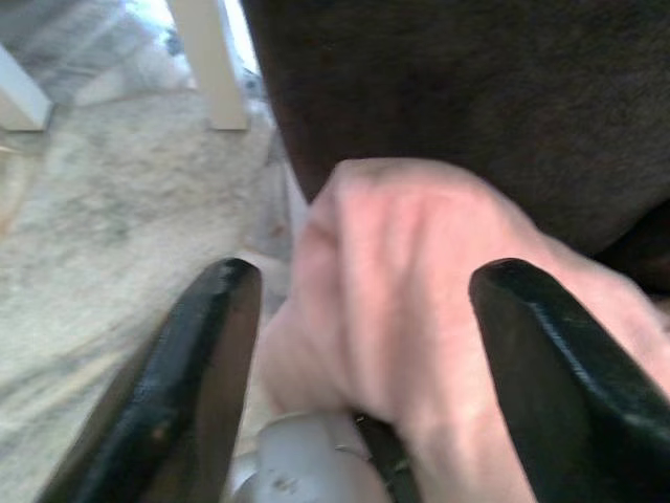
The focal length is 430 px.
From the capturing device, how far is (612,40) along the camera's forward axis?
0.136 meters

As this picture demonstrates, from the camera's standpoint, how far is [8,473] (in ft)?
1.384

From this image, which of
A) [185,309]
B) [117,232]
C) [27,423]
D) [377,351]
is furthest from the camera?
[117,232]

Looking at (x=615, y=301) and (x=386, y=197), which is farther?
(x=615, y=301)

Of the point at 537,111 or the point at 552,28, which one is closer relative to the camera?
the point at 552,28

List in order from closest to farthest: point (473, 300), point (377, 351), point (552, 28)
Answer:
point (473, 300) < point (552, 28) < point (377, 351)

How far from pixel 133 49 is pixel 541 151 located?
2.270 feet

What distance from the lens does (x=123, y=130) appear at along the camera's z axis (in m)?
0.597

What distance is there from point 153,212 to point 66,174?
0.455 ft

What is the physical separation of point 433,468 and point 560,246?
4.50 inches

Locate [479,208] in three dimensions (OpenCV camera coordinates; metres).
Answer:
(0.054, -0.016, 0.161)

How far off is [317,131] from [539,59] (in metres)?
0.104

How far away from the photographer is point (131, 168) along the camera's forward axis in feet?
1.871

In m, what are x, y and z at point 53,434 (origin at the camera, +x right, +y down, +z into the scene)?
(-0.296, 0.193, 0.436)

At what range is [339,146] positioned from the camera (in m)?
0.215

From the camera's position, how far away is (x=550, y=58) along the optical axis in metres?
0.146

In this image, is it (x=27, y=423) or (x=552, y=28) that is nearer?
(x=552, y=28)

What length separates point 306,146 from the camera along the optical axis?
0.228 m

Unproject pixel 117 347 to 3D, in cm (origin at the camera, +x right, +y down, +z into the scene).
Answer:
(-24.9, 11.1, 47.3)

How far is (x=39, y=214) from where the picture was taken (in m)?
0.538

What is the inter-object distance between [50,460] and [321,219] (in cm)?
43.8

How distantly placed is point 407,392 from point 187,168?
0.496 m

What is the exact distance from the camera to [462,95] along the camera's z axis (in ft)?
0.551
